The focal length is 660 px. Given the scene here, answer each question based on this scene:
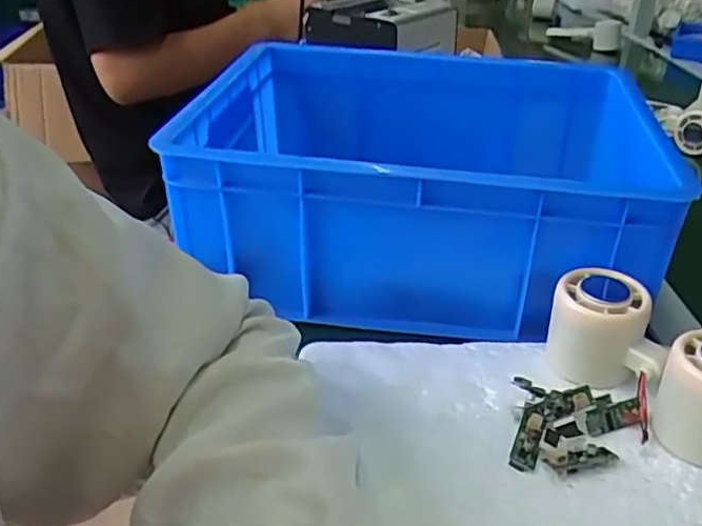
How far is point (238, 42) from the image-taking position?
95.3 centimetres

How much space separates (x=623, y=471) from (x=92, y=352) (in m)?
0.26

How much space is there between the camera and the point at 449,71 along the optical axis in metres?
0.59

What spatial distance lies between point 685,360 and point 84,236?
28.9cm

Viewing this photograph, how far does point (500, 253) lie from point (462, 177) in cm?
6.9

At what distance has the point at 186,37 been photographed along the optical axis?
0.95 meters

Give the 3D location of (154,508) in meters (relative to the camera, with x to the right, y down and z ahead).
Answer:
(-0.078, 0.098, 0.273)

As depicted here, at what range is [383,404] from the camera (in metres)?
0.38

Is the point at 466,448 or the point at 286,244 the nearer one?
the point at 466,448

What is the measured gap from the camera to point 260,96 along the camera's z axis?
0.59 meters

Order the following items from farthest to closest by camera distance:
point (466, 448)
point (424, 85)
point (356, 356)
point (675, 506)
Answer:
point (424, 85) > point (356, 356) > point (466, 448) > point (675, 506)

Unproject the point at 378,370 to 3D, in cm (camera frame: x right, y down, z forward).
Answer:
(1.7, 6.7, 40.8)

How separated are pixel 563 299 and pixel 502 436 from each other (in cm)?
8.8

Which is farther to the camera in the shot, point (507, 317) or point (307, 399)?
point (507, 317)

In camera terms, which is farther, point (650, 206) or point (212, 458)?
point (650, 206)

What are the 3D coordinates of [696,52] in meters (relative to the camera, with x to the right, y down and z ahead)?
(0.659, -0.404, 1.217)

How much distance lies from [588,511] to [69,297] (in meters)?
0.25

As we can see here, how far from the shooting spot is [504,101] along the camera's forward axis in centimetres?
59.1

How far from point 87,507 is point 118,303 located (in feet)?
0.36

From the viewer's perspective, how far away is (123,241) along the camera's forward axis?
0.907ft

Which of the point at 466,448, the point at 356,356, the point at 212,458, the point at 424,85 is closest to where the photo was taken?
the point at 212,458

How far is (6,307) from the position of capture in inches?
8.91

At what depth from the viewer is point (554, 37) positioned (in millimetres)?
1401
